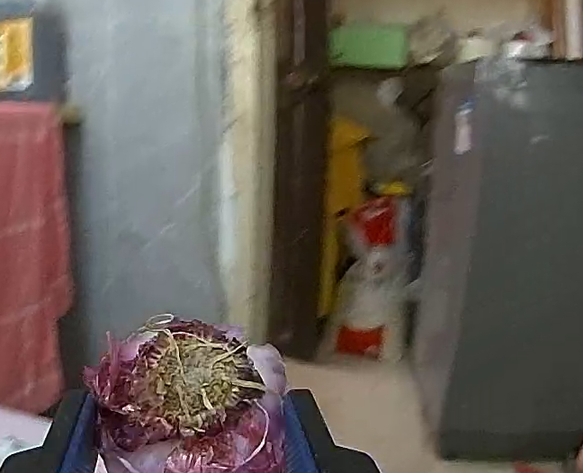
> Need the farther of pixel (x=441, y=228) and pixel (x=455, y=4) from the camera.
pixel (x=455, y=4)
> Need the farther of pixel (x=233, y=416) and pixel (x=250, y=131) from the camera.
pixel (x=250, y=131)
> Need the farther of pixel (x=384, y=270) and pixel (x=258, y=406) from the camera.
pixel (x=384, y=270)
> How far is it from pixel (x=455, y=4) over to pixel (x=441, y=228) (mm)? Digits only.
971
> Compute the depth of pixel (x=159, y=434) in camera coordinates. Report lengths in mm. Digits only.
98
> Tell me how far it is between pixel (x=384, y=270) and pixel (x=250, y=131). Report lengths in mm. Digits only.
989
